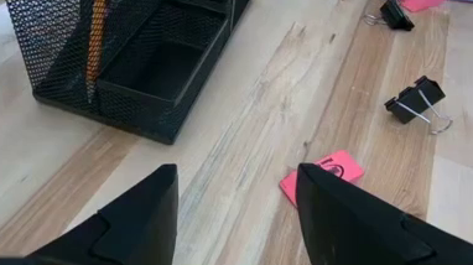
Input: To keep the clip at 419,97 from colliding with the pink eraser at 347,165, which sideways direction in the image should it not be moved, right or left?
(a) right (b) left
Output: b
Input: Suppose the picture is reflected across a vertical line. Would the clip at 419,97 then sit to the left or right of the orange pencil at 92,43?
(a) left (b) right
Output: a
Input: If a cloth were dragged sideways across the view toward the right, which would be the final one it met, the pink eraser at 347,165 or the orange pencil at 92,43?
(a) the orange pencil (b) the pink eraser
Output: b
